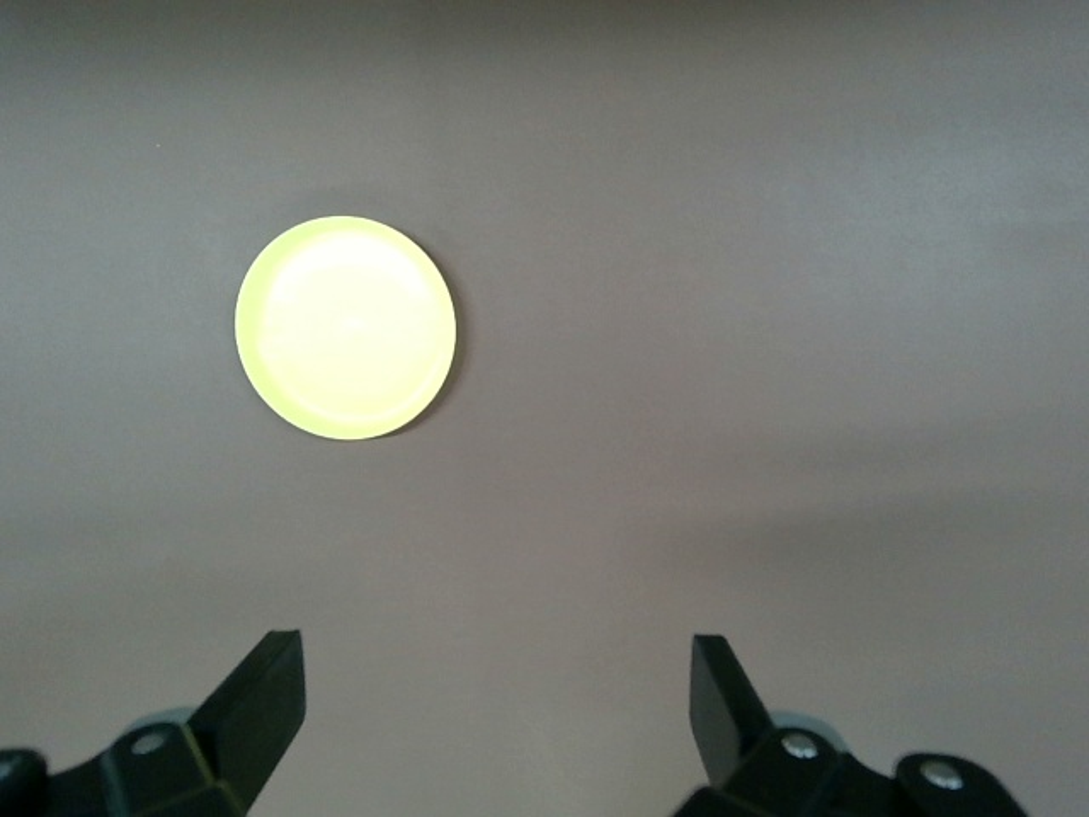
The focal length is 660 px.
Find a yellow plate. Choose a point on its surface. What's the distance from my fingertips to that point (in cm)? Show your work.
Where the fingertips would meet: pixel (505, 650), depth ~ 16.4 cm
Yellow plate: pixel (346, 327), depth ~ 56.1 cm
Ahead = object depth - fingertip depth = 56.1 - 16.4 = 39.7 cm
Right of the fingertips ~ -16.2 cm
Down from the fingertips ~ -13.1 cm
Straight-line distance = sqrt(ahead**2 + right**2 + down**2) = sqrt(39.7**2 + (-16.2)**2 + (-13.1)**2) = 44.8 cm
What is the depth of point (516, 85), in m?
0.540
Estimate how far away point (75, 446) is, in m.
0.576
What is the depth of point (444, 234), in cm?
55.4
